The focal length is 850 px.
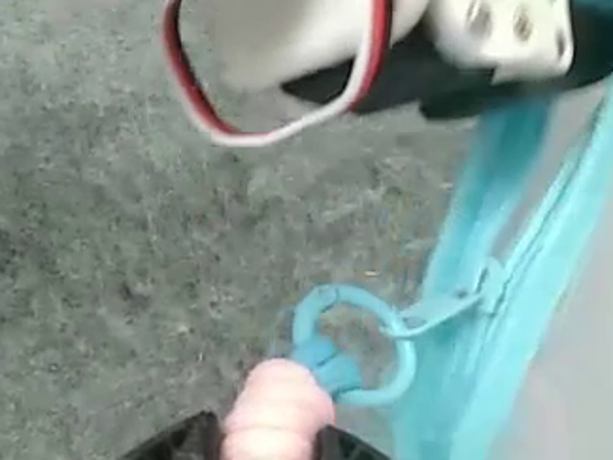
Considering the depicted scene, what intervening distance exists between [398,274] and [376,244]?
0.042 ft

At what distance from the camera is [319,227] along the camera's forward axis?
0.285 m

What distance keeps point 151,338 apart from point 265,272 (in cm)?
4.2

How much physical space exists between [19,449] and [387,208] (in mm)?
141

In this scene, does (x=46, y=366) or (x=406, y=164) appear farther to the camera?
(x=406, y=164)

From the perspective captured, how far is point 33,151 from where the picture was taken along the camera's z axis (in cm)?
26.8

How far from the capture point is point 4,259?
25.9 cm

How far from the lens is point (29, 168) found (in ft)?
0.875

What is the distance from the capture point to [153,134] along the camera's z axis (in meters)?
0.278

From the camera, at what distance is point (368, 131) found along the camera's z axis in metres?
0.296

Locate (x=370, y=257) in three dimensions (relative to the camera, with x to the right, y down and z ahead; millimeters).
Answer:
(22, 9, 287)

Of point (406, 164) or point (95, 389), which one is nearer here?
point (95, 389)

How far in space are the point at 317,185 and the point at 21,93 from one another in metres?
0.097

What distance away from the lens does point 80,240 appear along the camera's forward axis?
266mm

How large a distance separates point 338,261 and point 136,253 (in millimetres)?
66

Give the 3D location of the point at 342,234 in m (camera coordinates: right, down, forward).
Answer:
(0.012, 0.002, 0.286)

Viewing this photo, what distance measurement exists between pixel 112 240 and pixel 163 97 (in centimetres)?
5.0

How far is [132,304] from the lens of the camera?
26.5 cm

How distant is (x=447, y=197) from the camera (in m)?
0.299

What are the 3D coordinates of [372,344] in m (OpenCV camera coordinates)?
(0.022, 0.038, 0.281)
